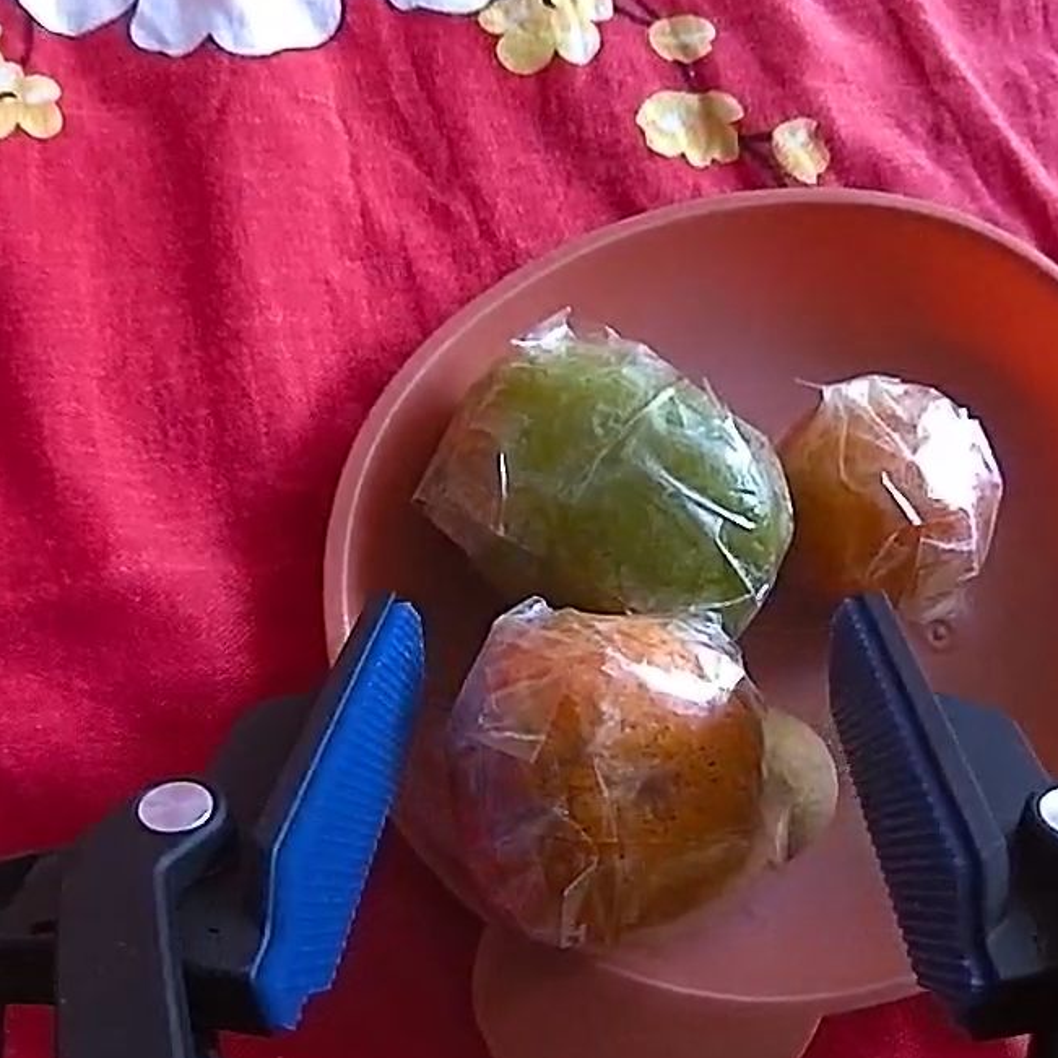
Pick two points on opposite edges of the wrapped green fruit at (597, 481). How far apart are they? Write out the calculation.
True span: about 5.1 cm
Opposite edges: (458, 412), (778, 572)
Apparent span = sqrt((778 - 458)^2 + (572 - 412)^2) = 358 px
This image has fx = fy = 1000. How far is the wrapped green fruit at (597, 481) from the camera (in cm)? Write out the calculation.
Distance from the camera = focal length * true span / apparent span = 1000 * 5.1 / 358 = 14.2 cm
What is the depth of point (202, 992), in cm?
6.0
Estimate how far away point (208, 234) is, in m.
0.159
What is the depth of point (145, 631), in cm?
12.7
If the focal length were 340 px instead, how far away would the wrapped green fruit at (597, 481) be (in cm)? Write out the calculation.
Distance from the camera = focal length * true span / apparent span = 340 * 5.1 / 358 = 4.8 cm
